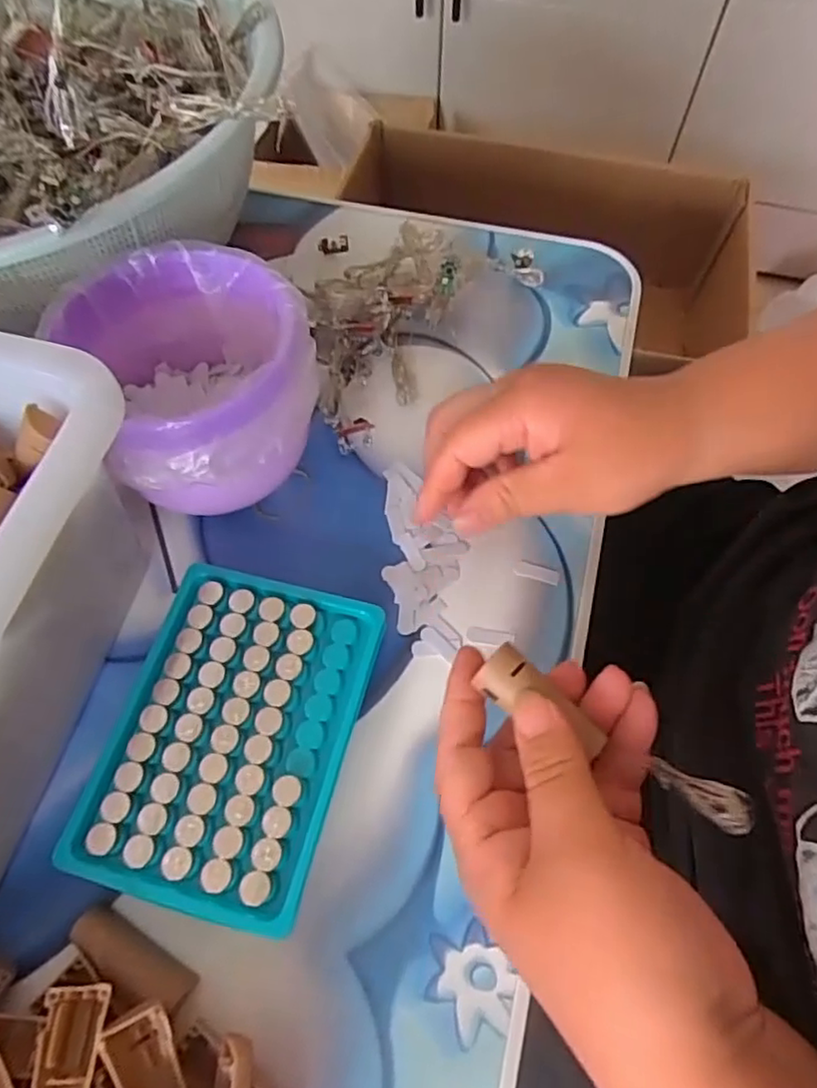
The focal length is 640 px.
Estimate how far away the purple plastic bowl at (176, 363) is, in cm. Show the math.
Edge pixels: (38, 337), (312, 337)
Real span ≈ 13.4 cm
Span in the image = 312 − 38 = 274 px
Depth = focal length × real span / span in the image = 640 × 13.4 / 274 = 31.3 cm
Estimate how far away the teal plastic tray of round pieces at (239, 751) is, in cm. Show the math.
Edge pixels: (269, 579), (166, 909)
Real span ≈ 14.6 cm
Span in the image = √((269 − 166)² + (909 − 579)²) = 346 px
Depth = focal length × real span / span in the image = 640 × 14.6 / 346 = 27.0 cm
